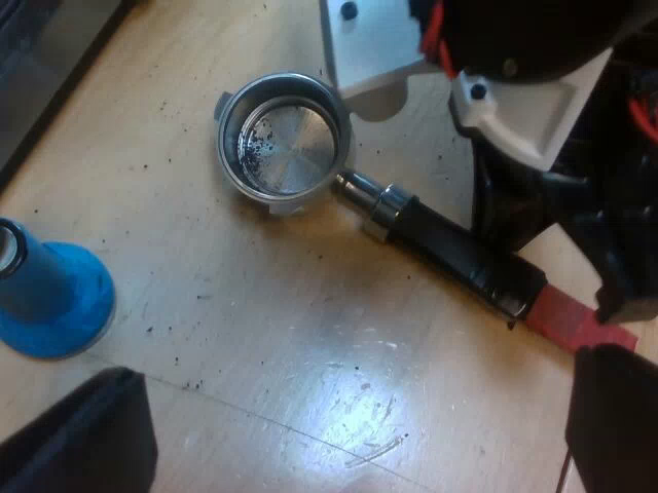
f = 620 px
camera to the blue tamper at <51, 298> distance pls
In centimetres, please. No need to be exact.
24 centimeters
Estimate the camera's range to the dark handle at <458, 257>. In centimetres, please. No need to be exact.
28 centimeters
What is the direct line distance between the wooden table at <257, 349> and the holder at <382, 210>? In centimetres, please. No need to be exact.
9 centimeters
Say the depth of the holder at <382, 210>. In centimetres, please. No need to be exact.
29 centimeters
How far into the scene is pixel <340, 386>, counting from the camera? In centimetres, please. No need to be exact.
28 centimeters
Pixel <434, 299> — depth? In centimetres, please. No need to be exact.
30 centimeters
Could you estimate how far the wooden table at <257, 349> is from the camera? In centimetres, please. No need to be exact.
28 centimeters
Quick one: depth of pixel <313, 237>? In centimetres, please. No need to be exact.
30 centimeters
